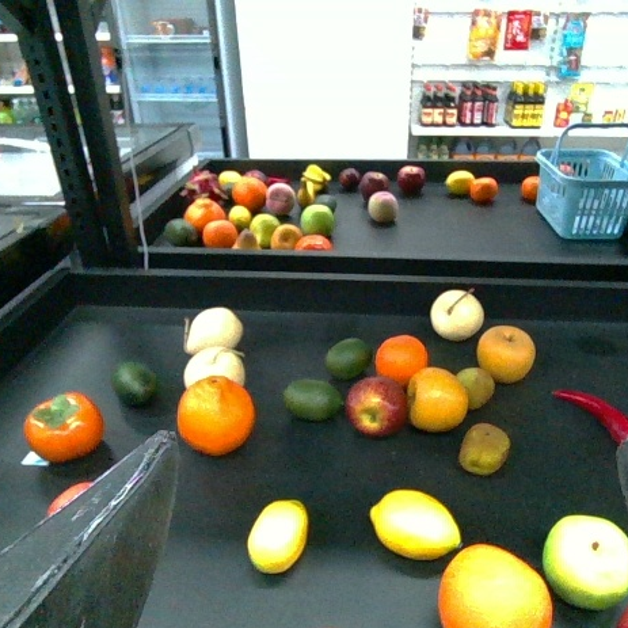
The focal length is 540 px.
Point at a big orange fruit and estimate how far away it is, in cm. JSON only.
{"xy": [497, 597], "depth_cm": 44.6}
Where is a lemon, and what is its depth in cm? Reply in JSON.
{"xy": [414, 522], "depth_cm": 54.9}
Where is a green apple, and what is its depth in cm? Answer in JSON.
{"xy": [590, 562], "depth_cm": 49.3}
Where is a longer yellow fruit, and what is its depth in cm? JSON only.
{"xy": [277, 533], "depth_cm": 54.2}
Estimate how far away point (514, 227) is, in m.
1.424
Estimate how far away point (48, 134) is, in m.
0.881
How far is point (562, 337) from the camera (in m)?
0.930
